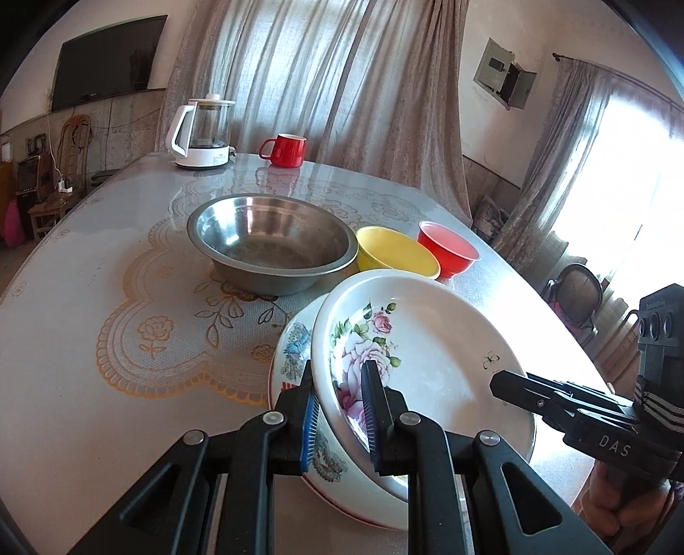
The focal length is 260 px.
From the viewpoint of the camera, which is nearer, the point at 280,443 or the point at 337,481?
the point at 280,443

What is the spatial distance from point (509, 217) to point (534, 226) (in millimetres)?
288

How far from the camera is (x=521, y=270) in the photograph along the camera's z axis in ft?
6.719

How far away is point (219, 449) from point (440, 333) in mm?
158

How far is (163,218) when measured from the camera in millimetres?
299

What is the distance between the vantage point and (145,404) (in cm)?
13.0

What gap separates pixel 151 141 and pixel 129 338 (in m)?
1.930

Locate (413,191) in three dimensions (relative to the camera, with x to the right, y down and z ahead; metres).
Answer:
(0.256, -0.376, 0.844)

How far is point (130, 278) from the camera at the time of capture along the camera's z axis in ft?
0.671

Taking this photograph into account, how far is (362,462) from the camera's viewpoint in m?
0.082

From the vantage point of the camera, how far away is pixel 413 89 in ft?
4.423

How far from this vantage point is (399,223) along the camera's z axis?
0.528 metres

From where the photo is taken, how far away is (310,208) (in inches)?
12.34

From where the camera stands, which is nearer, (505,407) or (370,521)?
(370,521)

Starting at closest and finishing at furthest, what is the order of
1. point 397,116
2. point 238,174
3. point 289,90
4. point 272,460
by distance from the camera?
point 272,460 → point 238,174 → point 289,90 → point 397,116

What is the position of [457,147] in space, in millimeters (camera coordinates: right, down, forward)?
(903, -1163, 1630)

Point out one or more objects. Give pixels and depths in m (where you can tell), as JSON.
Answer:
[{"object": "red mug", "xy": [287, 150], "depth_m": 0.593}, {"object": "red bowl", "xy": [449, 252], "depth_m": 0.350}, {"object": "table", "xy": [107, 278]}, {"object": "chair", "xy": [577, 295]}, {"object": "steel bowl", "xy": [274, 243], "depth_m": 0.306}, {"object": "white kettle", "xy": [201, 132], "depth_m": 0.433}]

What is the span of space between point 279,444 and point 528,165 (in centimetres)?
303.0
